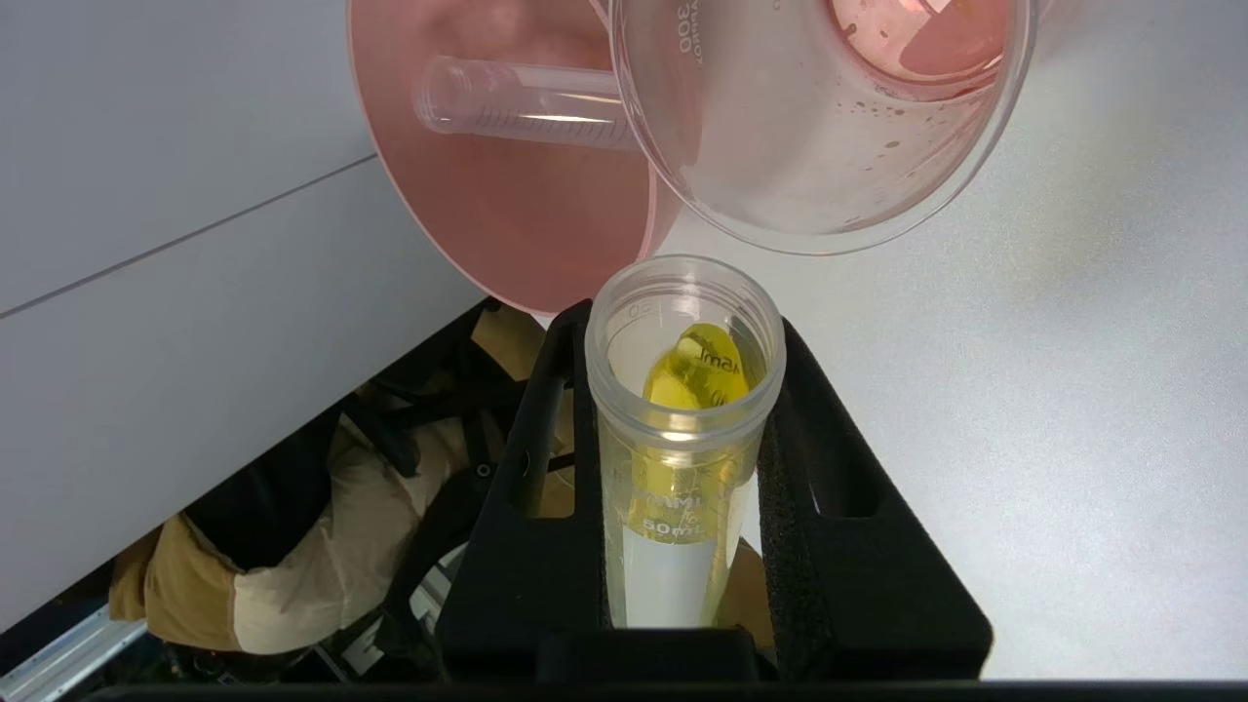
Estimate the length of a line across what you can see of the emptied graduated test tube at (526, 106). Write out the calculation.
Actual size ≈ 2.8 cm
Edge pixels: (523, 139), (530, 65)
Apparent size = √((530 − 523)² + (139 − 65)²) = 74 px
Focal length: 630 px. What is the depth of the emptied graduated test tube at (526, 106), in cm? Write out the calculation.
Distance = focal length × actual size ÷ apparent size = 630 × 2.8 ÷ 74 = 23.8 cm
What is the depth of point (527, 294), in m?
0.270
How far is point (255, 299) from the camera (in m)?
0.450
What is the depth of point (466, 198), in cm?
29.0
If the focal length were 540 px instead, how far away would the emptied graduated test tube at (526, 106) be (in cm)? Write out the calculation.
Distance = focal length × actual size ÷ apparent size = 540 × 2.8 ÷ 74 = 20.4 cm
